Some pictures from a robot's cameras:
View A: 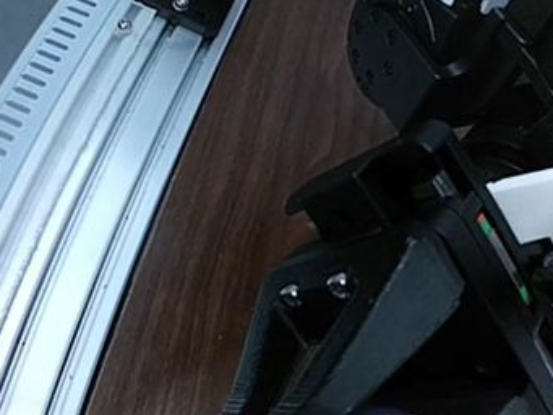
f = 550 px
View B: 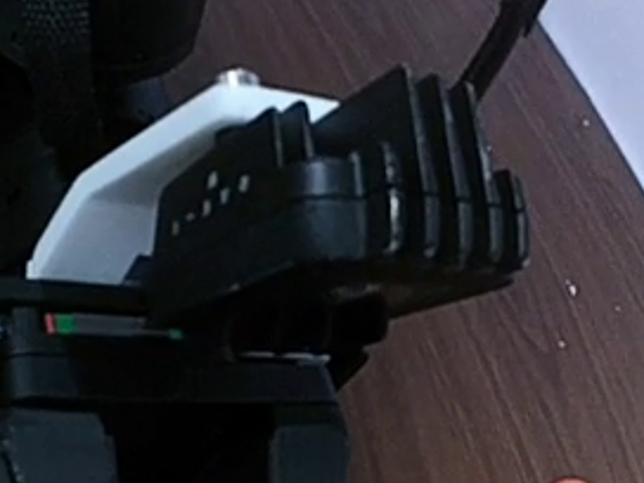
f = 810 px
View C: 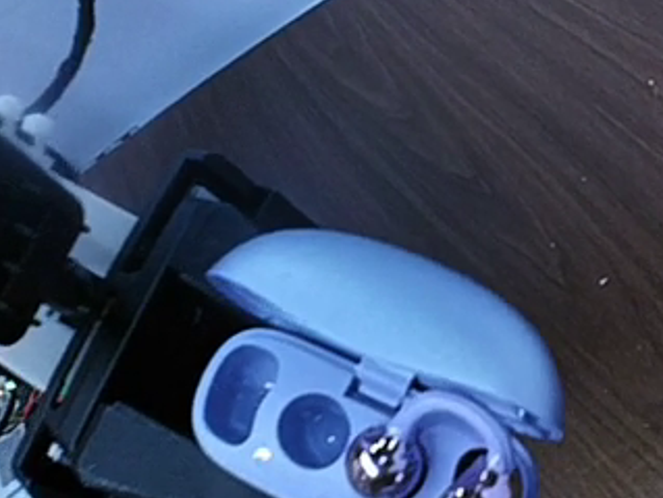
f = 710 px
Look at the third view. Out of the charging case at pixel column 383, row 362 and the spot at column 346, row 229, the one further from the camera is the spot at column 346, row 229.
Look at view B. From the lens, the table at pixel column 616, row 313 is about 59 centimetres away.
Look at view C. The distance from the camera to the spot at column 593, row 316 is 36 centimetres.
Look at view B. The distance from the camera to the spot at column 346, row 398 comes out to 43 centimetres.
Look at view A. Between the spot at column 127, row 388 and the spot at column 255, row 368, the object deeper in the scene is the spot at column 127, row 388.
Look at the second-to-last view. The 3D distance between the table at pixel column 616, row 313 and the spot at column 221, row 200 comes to 54 centimetres.
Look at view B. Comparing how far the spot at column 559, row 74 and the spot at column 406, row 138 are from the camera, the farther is the spot at column 559, row 74.
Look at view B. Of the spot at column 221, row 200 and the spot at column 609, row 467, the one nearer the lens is the spot at column 221, row 200.
